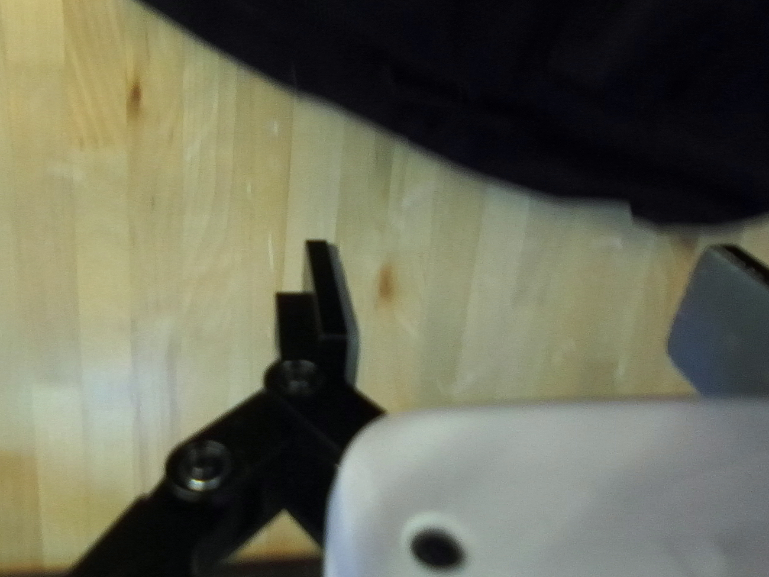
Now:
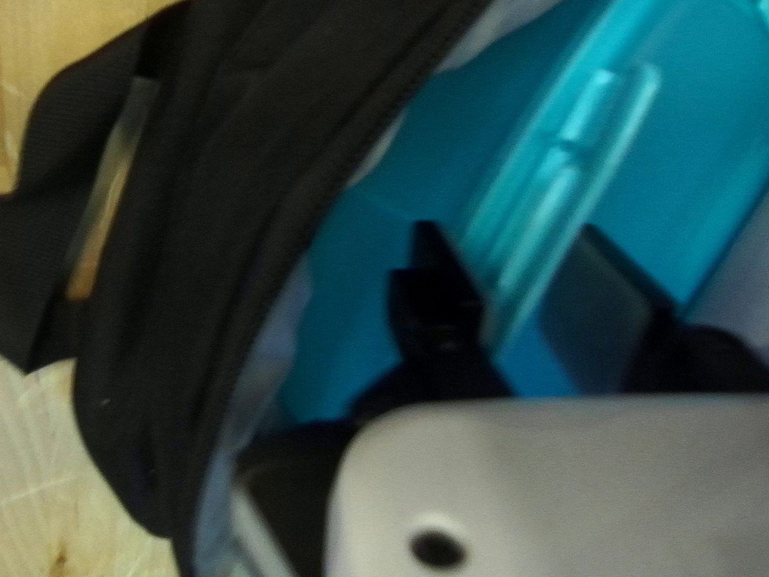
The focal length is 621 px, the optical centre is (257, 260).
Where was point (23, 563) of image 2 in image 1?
[105, 80]
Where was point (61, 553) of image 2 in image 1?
[136, 81]
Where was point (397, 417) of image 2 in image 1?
on the gripper
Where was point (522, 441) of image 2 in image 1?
on the gripper
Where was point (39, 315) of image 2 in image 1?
out of view
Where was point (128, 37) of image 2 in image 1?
out of view
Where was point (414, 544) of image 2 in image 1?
on the gripper
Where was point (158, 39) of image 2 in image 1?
out of view
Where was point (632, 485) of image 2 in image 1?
on the gripper
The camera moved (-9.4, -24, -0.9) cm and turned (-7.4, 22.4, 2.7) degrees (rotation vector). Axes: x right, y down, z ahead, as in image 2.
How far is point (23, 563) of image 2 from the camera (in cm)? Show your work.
Match in image 1: (105, 80)
Lens distortion: small
Corrected for the turn = (105, 80) rotated by (7.4, -22.4, -2.7) degrees = (-229, -45)
Parallax in y = -45 - 563 = -608 px
Pixels from centre = -45 - 260 = -305 px
Depth = (focal length * move down - pixels from centre * move ahead) / parallax = (621 * (-24) - (-305) * (-0.9)) / (-608) = (-14904 - 274.5) / (-608) = -15178.5 / (-608) = 25.0 cm
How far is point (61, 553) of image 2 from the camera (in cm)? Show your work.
Match in image 1: (136, 81)
Lens distortion: small
Corrected for the turn = (136, 81) rotated by (7.4, -22.4, -2.7) degrees = (-182, -40)
Parallax in y = -40 - 553 = -593 px
Pixels from centre = -40 - 260 = -300 px
Depth = (focal length * move down - pixels from centre * move ahead) / parallax = (621 * (-24) - (-300) * (-0.9)) / (-593) = (-14904 - 270) / (-593) = -15174 / (-593) = 25.6 cm
